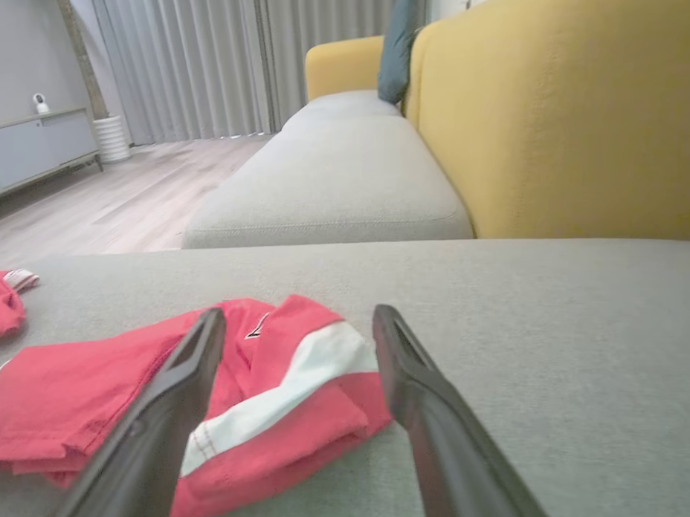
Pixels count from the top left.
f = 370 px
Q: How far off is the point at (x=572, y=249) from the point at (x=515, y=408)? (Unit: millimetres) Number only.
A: 274
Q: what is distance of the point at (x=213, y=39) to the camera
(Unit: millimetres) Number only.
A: 3392
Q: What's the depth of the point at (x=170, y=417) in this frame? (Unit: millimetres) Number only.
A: 67
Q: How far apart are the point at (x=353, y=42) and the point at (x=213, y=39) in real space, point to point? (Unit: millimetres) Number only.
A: 1558
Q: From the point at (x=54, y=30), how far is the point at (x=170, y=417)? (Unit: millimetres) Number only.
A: 4021
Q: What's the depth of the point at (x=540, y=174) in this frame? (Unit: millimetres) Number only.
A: 565
